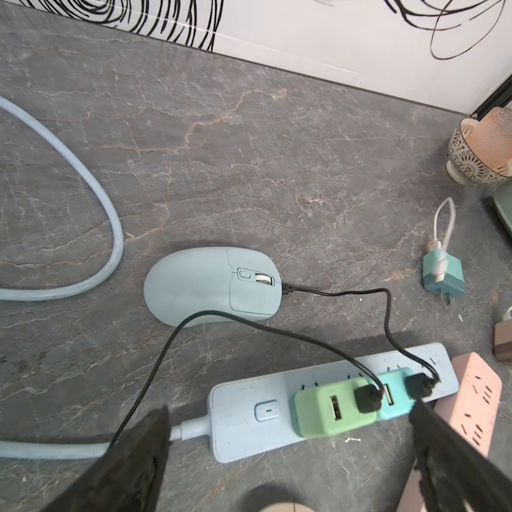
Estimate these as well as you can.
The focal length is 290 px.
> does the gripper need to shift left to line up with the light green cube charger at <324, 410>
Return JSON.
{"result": false}
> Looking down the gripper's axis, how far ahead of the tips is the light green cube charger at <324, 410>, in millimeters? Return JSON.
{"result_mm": 52}
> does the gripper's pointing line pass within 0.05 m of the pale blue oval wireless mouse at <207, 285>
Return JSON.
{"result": false}
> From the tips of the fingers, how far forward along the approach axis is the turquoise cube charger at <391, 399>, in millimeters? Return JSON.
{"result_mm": 67}
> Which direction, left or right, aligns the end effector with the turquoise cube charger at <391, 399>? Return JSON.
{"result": "right"}
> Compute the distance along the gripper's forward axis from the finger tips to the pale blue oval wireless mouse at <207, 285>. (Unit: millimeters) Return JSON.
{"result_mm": 121}
